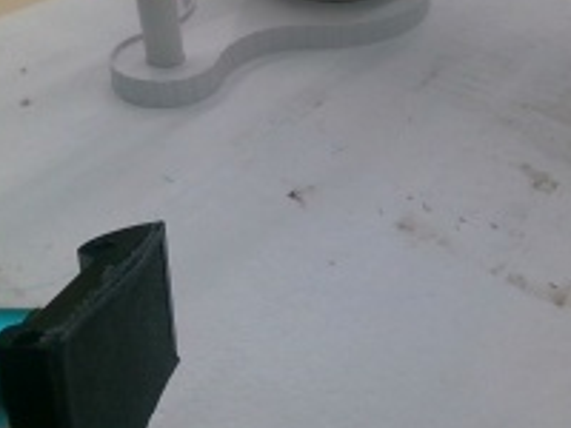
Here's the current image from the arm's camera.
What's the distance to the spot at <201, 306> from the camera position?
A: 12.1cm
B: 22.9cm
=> B
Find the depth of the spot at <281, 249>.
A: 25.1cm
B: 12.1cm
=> A
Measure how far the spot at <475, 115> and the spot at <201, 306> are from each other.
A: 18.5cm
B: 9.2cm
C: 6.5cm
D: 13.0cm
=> A
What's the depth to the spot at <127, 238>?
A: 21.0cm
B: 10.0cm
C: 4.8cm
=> B
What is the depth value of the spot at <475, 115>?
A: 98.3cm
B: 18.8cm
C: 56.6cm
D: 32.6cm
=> D
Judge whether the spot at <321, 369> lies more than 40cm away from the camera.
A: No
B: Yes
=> A
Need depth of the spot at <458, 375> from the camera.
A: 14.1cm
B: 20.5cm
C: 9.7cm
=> B
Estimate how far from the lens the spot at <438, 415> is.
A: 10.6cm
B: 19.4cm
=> B
